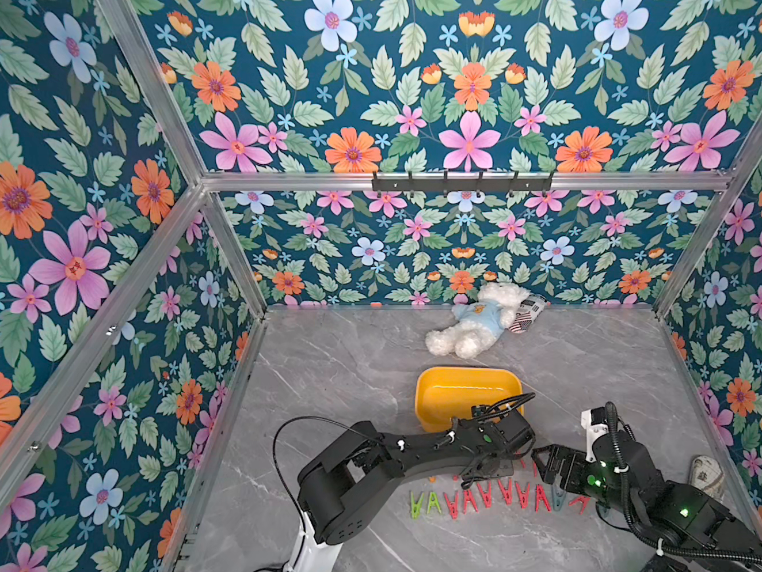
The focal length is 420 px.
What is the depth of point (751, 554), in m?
0.49
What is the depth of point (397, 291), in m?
1.22
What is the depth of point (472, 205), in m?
1.02
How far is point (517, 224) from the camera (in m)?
1.06
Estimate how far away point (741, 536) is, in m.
0.51
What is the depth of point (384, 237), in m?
1.09
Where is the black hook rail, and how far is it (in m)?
(409, 184), 0.937 m
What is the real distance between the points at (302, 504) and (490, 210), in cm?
78.4
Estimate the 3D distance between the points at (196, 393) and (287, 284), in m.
0.39
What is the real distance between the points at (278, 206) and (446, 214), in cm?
40.4
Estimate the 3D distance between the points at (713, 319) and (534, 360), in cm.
44.5
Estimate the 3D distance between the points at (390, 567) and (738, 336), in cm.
91.0
